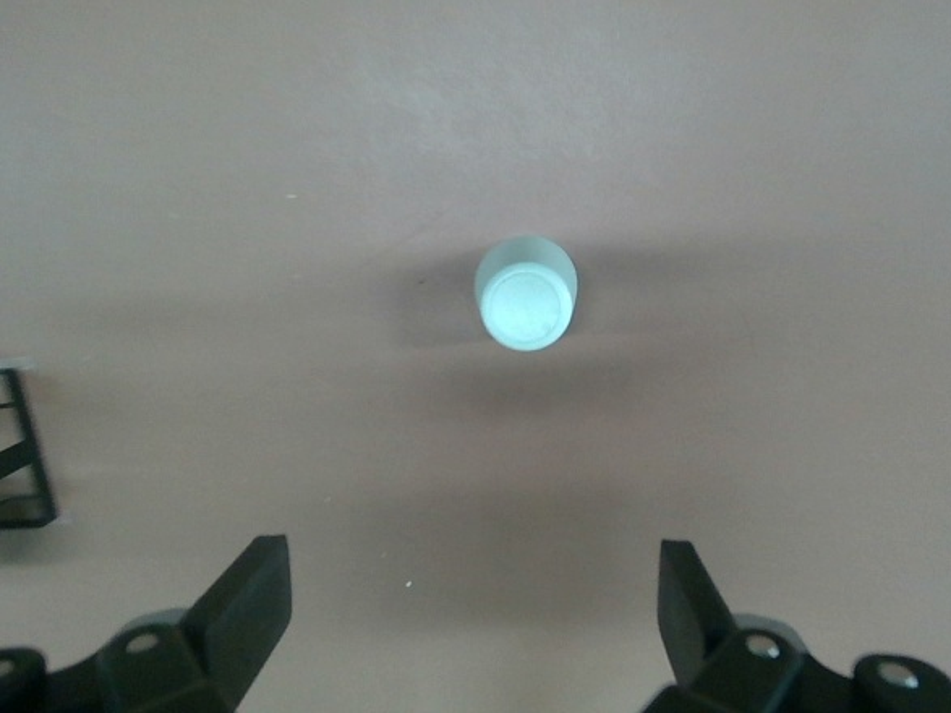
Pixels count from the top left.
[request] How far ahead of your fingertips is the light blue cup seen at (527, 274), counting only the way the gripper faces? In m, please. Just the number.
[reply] 0.225
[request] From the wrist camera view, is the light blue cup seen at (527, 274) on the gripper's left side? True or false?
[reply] false
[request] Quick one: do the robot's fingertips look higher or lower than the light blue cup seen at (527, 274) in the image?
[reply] lower
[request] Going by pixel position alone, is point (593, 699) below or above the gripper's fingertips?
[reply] below
